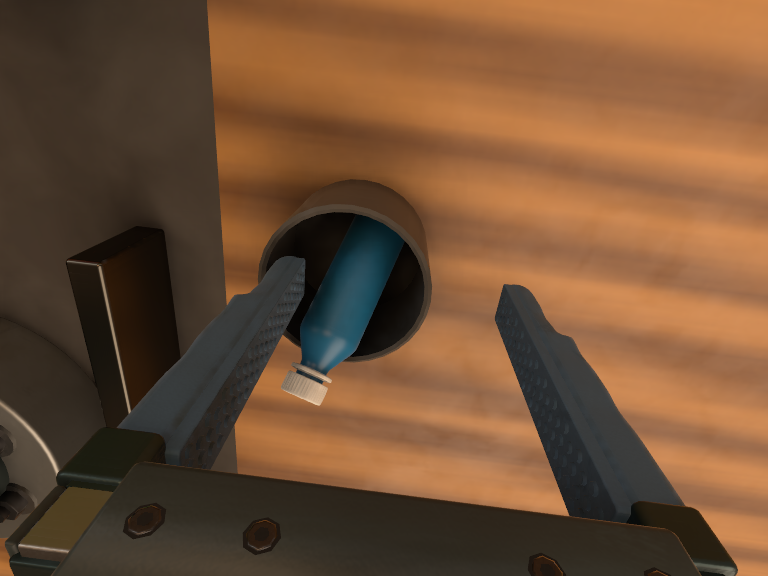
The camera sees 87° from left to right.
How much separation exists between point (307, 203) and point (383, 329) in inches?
2.72

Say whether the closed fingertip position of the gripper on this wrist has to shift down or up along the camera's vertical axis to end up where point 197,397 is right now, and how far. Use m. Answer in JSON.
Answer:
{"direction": "down", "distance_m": 0.023}

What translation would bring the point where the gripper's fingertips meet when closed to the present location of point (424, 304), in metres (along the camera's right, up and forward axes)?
(0.009, -0.006, -0.001)

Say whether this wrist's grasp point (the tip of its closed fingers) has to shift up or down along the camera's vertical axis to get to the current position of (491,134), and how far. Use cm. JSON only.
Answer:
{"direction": "up", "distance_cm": 7.0}

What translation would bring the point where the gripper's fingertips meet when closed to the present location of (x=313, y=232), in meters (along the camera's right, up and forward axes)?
(-0.043, 0.029, 0.038)

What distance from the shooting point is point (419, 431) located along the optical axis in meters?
0.26

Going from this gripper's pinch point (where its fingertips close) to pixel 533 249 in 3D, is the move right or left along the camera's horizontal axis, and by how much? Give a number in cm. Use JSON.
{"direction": "right", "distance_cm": 6.9}

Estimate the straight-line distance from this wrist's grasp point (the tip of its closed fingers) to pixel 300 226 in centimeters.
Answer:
7.0

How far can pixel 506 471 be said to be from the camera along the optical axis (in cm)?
27.5

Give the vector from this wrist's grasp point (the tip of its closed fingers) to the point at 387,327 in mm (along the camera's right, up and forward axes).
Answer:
(-6, -19, 26)

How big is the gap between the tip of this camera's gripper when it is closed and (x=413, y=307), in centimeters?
2.1

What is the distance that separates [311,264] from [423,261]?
0.08 meters

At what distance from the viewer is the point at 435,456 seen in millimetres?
272

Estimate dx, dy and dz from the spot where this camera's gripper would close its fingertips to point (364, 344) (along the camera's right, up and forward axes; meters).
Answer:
(-0.016, -0.026, 0.020)

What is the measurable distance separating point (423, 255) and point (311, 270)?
79mm

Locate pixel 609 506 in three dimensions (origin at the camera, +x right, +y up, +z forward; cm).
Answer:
(4.3, -4.1, 7.6)

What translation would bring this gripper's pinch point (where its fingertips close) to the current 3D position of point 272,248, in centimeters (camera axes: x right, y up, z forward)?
(-5.2, 1.6, -0.8)

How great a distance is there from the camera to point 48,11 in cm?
17.3

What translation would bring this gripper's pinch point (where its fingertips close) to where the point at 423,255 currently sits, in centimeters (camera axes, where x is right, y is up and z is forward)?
(0.8, 1.3, -1.0)

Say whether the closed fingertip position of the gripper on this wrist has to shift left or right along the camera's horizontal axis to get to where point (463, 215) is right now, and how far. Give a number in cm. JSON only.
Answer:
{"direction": "right", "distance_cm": 3.2}
